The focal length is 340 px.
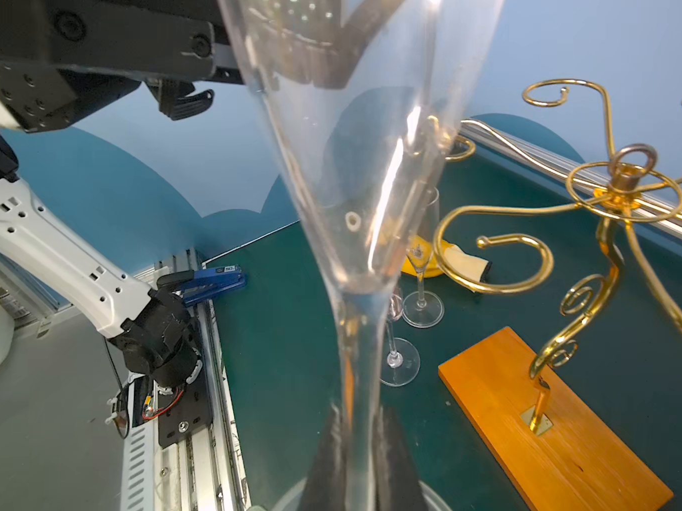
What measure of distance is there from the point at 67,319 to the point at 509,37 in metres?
1.04

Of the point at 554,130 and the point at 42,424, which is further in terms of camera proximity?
the point at 554,130

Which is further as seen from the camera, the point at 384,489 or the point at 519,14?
the point at 519,14

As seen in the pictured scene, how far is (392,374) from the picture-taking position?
0.49m

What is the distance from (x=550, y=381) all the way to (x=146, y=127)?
0.75m

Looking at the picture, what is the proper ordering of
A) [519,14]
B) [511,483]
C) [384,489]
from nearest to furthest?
[384,489], [511,483], [519,14]

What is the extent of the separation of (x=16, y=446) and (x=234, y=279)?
1.235ft

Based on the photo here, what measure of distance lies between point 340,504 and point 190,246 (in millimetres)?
801

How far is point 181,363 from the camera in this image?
1.682 ft

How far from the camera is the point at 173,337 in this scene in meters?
0.48

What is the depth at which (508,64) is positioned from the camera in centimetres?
68.0

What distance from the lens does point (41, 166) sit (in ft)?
1.95

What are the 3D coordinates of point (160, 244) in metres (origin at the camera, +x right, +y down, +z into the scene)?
(-0.398, -0.025, 0.755)

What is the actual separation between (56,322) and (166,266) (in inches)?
8.69

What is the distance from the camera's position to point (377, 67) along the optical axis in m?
0.09

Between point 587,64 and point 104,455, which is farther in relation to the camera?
point 587,64

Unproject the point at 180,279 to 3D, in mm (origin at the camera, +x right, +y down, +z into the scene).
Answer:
(-297, 39, 634)

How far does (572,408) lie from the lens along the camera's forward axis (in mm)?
394

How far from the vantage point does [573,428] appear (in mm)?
381

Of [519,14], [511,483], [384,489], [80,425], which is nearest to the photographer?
[384,489]

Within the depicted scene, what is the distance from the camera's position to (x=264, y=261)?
725 mm

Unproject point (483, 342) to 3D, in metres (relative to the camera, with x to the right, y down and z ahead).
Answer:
(0.203, 0.114, 0.475)

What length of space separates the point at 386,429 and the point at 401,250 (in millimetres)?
42
